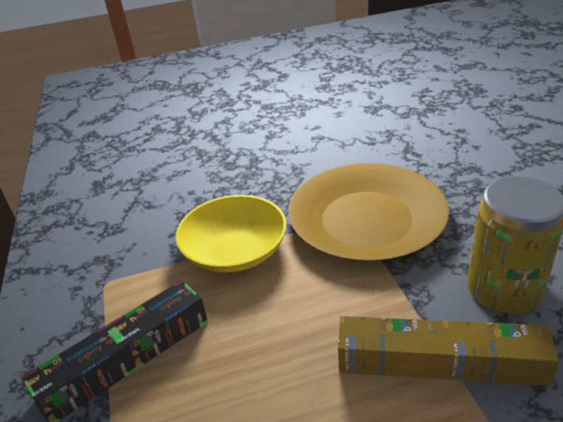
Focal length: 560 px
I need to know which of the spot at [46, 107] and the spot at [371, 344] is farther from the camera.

spot at [46, 107]

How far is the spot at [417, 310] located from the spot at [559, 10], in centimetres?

101.2

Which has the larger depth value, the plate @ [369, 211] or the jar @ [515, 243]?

plate

